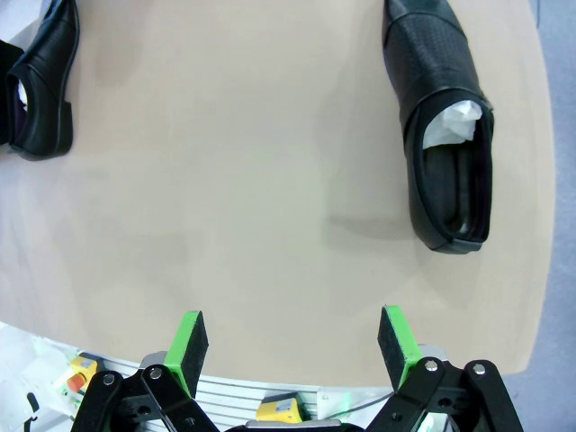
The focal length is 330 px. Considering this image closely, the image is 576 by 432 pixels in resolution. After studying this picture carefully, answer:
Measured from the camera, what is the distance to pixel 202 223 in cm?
36.3

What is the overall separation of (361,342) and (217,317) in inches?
6.90

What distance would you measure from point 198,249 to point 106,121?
8.27 inches

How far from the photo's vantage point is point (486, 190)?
220mm

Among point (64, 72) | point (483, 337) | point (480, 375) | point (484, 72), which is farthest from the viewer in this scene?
point (64, 72)

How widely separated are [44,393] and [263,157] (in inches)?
30.87

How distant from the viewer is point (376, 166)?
1.024 feet

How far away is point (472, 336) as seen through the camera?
0.323 m

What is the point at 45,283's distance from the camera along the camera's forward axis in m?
0.456

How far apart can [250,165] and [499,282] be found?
0.303m

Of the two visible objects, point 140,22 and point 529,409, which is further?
point 529,409

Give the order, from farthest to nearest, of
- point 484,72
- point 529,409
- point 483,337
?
point 529,409
point 483,337
point 484,72

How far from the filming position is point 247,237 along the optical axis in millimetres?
355

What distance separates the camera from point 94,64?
1.167ft

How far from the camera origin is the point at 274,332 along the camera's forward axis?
14.64 inches

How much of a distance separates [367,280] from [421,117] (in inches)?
7.25

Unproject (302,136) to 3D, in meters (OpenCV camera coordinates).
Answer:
(0.014, -0.087, 0.322)

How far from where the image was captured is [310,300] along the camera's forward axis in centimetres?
35.4

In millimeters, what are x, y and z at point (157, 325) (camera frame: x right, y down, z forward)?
(-179, 140, 409)

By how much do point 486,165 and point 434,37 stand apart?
0.118 meters

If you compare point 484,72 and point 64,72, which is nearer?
point 484,72

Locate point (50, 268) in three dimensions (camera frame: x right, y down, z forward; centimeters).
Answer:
(-40.0, 7.7, 44.4)
